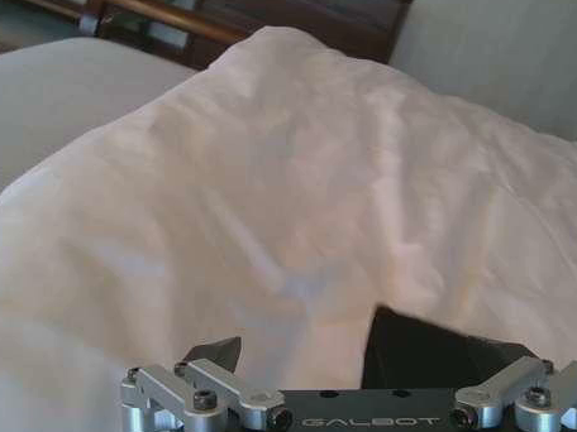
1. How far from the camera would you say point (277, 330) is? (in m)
0.282
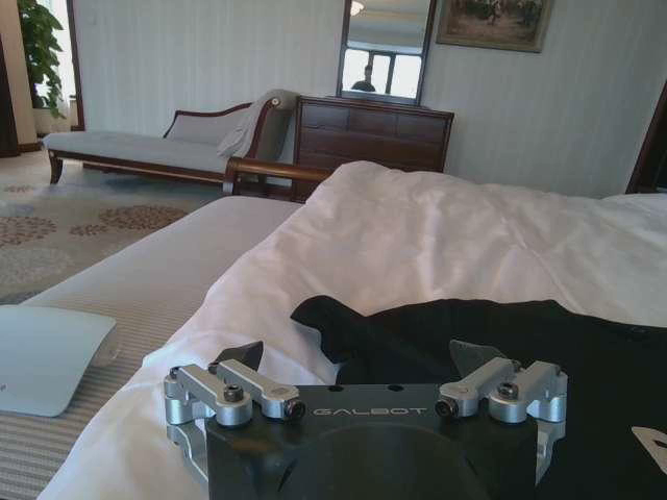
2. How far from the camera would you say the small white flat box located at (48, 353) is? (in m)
0.541
